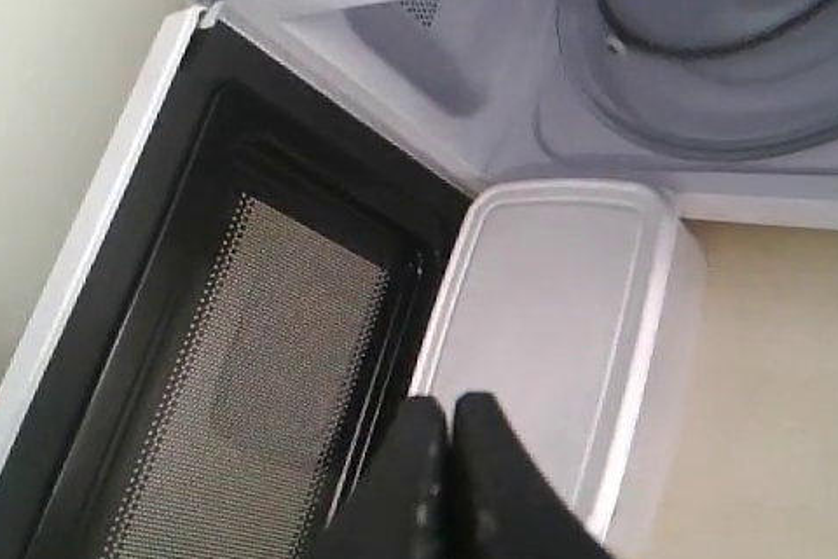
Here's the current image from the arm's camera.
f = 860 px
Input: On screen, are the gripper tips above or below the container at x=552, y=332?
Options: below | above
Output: below
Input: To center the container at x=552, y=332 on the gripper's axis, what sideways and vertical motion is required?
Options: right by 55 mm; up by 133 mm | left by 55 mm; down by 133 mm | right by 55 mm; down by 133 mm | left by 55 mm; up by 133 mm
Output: right by 55 mm; down by 133 mm
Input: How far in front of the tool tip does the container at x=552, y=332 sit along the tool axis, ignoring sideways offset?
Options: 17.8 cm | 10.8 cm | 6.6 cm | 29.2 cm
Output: 29.2 cm
